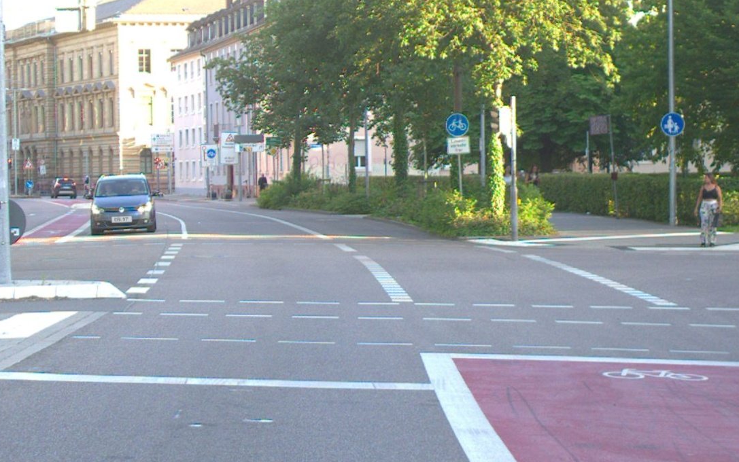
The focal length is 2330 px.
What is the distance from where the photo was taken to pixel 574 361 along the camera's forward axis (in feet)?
64.9

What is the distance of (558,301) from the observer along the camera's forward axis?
1152 inches

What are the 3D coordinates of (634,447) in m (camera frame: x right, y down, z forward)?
(1.50, 1.22, 13.31)

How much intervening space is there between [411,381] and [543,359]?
7.97ft

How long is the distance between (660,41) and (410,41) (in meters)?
12.4

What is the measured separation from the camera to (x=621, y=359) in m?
19.7

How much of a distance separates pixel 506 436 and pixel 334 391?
111 inches

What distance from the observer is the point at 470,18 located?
5748 centimetres

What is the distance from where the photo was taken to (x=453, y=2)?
53.8 m

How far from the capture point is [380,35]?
218ft

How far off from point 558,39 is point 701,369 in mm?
35543

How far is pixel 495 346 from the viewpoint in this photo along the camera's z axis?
69.8 feet

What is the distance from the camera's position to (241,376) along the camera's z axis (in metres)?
17.5

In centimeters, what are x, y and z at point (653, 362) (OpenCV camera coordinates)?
(240, 110, 1979)

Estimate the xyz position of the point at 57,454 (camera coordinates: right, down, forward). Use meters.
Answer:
(-1.67, 1.19, 12.42)

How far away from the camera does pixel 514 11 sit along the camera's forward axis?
54.4 m

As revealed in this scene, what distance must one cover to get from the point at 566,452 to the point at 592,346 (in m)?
8.63
